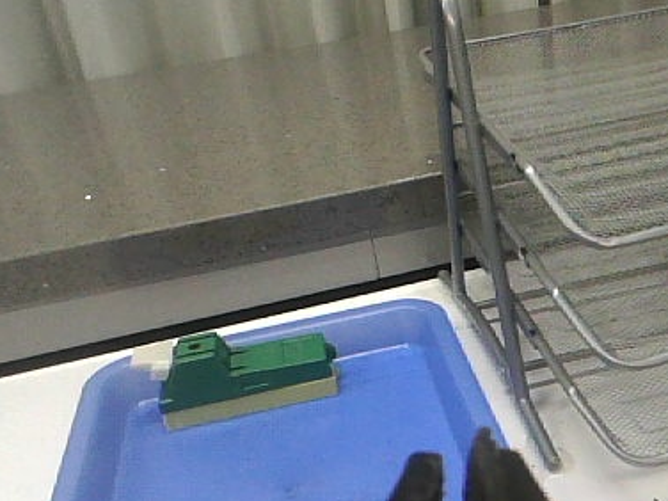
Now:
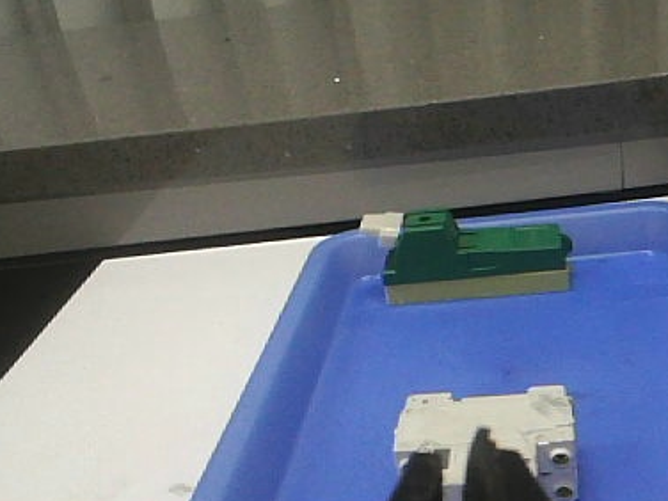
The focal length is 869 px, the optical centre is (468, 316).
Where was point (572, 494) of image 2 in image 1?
out of view
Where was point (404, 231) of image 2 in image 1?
[175, 363]
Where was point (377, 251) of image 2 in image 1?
[151, 382]
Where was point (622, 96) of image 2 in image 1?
[366, 202]
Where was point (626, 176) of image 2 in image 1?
[380, 267]
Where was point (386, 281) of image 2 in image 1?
[163, 409]
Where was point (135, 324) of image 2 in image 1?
out of view
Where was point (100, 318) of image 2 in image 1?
out of view
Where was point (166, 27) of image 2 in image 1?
out of view
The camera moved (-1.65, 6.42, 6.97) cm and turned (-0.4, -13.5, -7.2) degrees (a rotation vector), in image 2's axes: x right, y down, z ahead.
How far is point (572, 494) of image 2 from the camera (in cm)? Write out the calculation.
In image 1: out of view, so can't triangulate
Estimated depth ≈ 36.5 cm
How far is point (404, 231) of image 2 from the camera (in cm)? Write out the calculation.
In image 1: (175, 363)
Lens distortion: small
With the camera's turn undone = (175, 363) rotated by (0.4, 13.5, 7.2) degrees = (387, 332)
Parallax in y = 332 - 231 = 101 px
Pixels from centre = 332 - 316 = 16 px
Depth = (focal length * move down - pixels from centre * move ahead) / parallax = (869 * 6.42 - 16 * 6.97) / 101 = (5578.98 - 111.52) / 101 = 5467.46 / 101 = 54.1 cm
